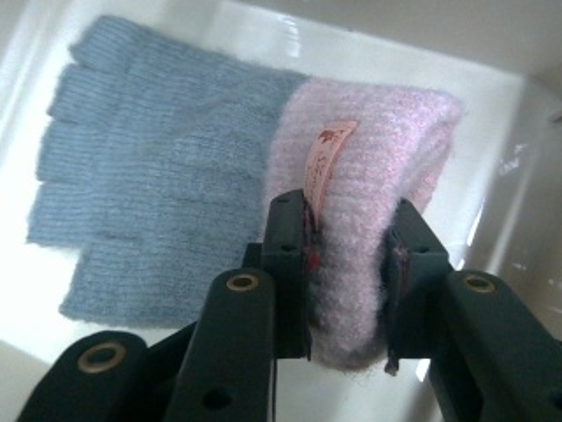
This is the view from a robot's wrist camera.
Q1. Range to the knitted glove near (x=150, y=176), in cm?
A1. The depth is 13.9 cm.

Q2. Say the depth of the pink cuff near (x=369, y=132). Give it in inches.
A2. Somewhere near 3.4 in.

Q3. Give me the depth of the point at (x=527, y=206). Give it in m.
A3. Roughly 0.133 m.

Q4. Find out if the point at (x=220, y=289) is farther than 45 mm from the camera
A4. Yes.

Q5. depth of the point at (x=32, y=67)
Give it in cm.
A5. Approximately 18.4 cm.

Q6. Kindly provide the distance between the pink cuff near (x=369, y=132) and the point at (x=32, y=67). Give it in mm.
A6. Best guess: 174 mm.

